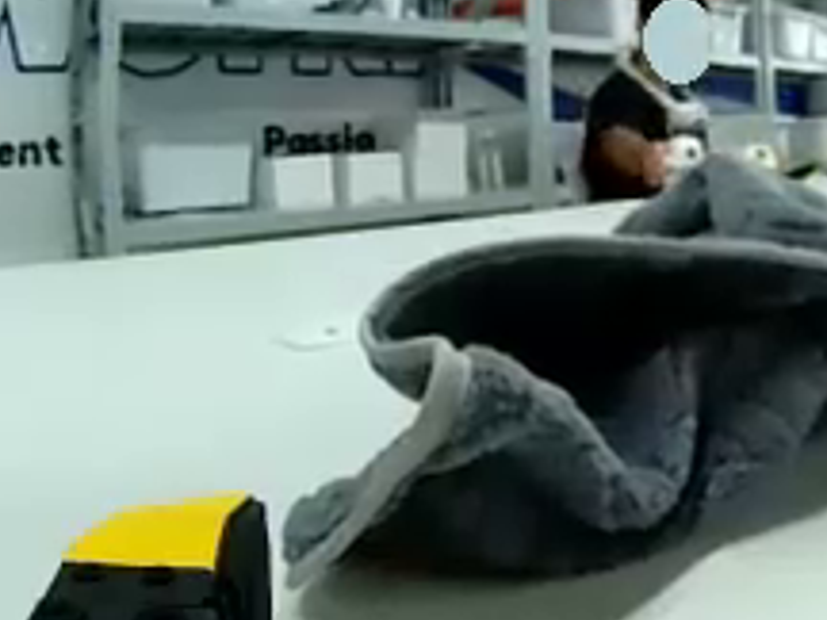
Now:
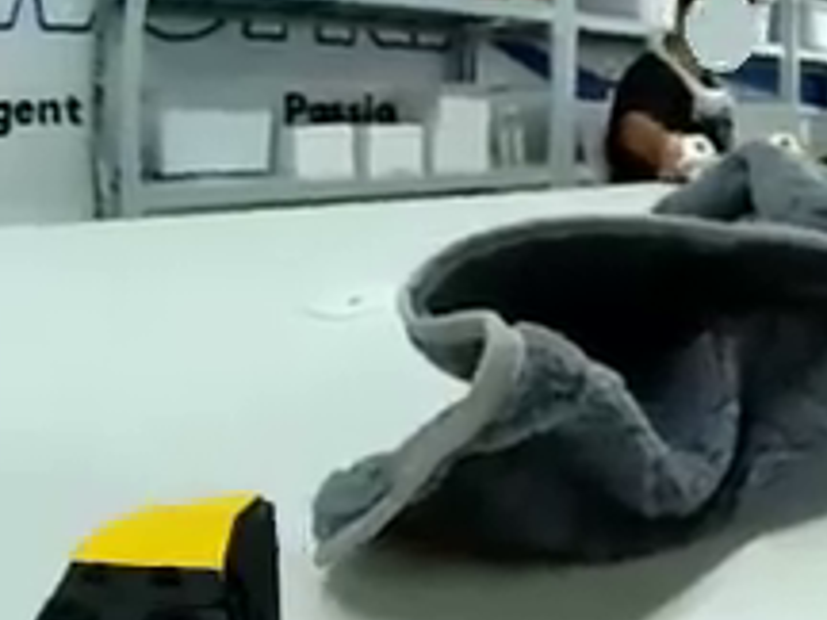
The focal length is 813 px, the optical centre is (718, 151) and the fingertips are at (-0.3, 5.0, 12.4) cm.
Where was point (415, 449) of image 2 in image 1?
[374, 473]
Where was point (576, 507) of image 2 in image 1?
[534, 523]
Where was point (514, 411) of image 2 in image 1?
[465, 431]
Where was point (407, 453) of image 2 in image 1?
[367, 477]
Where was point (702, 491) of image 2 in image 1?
[662, 504]
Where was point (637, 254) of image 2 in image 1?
[595, 274]
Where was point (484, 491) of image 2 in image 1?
[439, 511]
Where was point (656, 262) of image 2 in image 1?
[614, 281]
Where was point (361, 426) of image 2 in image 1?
[327, 453]
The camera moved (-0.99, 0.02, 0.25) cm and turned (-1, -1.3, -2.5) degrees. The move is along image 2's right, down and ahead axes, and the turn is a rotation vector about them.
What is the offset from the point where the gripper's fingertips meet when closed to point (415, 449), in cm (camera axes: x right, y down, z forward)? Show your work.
Match in image 1: (374, 473)
Lens distortion: too large to triangulate
Estimated depth ≈ 15.4 cm
Right of the camera ≈ -6.4 cm
Down from the camera ≈ 6.2 cm
Offset = (right, down, depth) − fingertips = (-6.4, 6.2, 15.4) − (-0.3, 5.0, 12.4) = (-6.1, 1.2, 3.0) cm
Between the fingers? no
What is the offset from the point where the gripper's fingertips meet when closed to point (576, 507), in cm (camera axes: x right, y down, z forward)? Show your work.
Match in image 1: (534, 523)
Lens distortion: too large to triangulate
Estimated depth ≈ 17.5 cm
Right of the camera ≈ -3.3 cm
Down from the camera ≈ 8.3 cm
Offset = (right, down, depth) − fingertips = (-3.3, 8.3, 17.5) − (-0.3, 5.0, 12.4) = (-3.0, 3.3, 5.1) cm
Between the fingers? no
